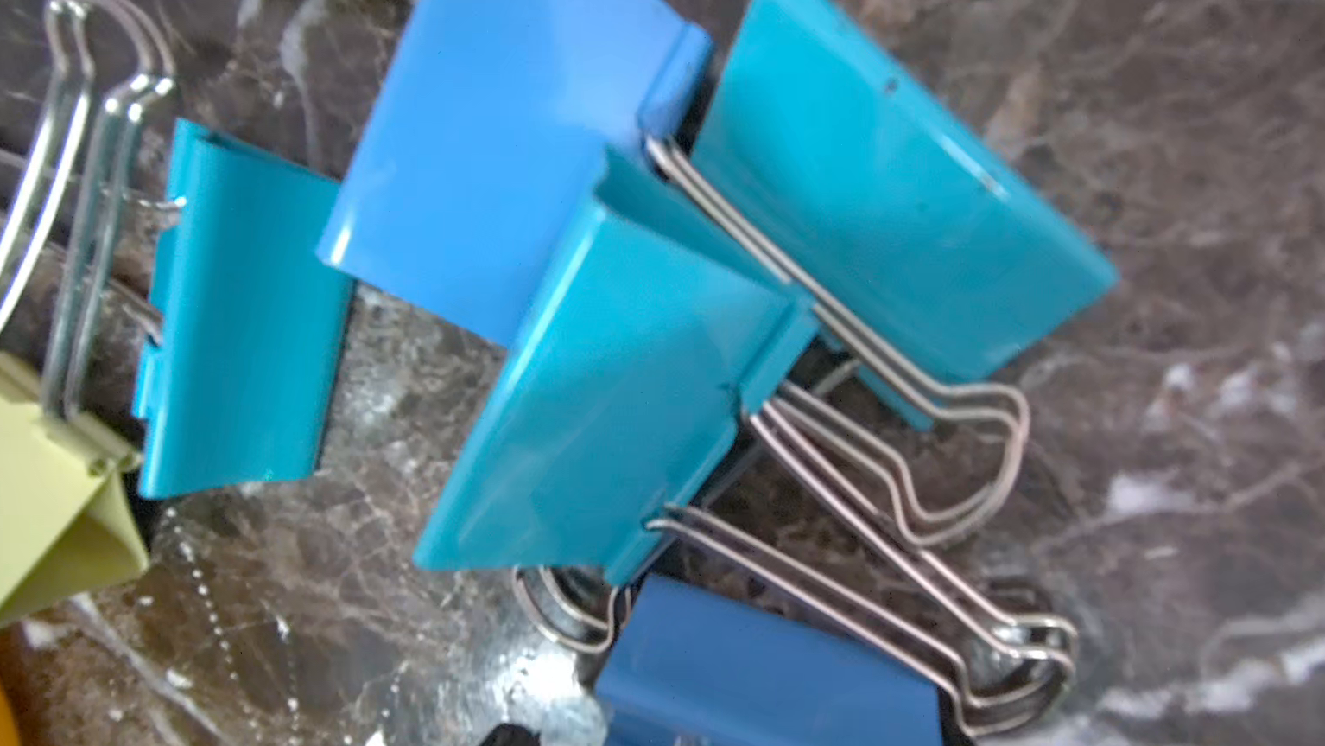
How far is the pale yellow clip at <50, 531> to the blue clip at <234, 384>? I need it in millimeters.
45 millimeters.
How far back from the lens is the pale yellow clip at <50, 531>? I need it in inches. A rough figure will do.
4 inches.
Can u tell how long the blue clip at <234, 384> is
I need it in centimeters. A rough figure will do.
5 centimeters.
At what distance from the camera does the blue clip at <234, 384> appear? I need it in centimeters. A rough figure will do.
9 centimeters.
